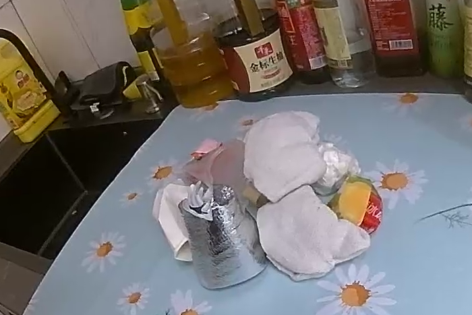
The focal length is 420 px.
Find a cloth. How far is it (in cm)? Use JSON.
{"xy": [306, 239], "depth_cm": 33.6}
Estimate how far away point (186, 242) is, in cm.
38.0
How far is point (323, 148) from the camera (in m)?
0.392
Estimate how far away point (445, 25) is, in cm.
46.0
